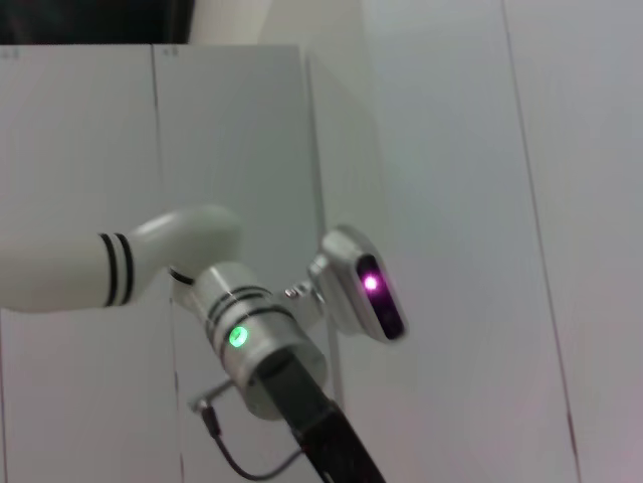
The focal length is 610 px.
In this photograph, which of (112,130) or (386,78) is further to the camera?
(112,130)

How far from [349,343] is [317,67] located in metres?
0.690

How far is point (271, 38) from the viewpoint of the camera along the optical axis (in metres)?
1.929

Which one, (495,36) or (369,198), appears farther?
(369,198)

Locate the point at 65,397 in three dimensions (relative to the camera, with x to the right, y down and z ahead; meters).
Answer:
(-0.596, 0.348, 1.392)

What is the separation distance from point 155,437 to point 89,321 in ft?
1.011

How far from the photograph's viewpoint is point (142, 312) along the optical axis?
4.772ft

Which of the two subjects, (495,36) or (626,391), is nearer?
(626,391)

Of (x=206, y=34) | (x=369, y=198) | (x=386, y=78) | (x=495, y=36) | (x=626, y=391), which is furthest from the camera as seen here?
(x=206, y=34)

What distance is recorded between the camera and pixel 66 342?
1.412 meters

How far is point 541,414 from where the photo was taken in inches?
28.84

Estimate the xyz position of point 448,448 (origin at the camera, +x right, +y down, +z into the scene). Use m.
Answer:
(0.186, 0.315, 0.947)

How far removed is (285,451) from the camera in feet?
4.795

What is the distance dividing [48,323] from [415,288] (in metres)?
0.892

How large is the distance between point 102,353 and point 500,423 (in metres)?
0.969

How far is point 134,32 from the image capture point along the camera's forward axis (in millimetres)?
4583

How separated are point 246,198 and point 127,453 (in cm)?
65.9

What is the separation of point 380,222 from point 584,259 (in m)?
0.593

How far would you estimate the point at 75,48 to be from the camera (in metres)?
1.528

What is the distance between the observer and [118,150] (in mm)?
1505

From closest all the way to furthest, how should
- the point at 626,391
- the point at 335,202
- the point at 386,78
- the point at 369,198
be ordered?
the point at 626,391, the point at 386,78, the point at 369,198, the point at 335,202

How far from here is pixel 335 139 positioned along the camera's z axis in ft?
4.754

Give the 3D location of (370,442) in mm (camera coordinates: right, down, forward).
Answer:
(92, 438, 1352)
